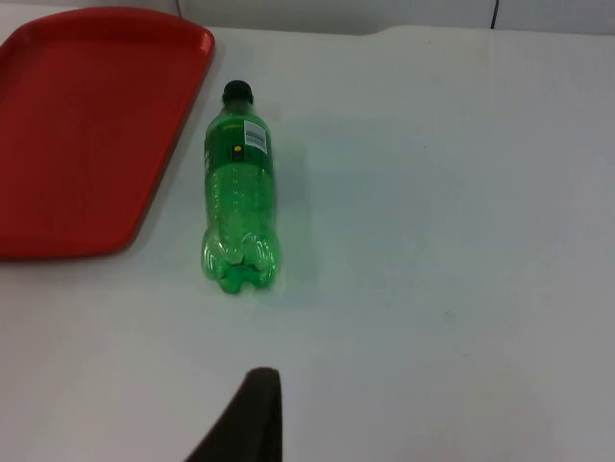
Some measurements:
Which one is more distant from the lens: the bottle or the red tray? the red tray
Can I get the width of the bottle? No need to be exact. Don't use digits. six centimetres
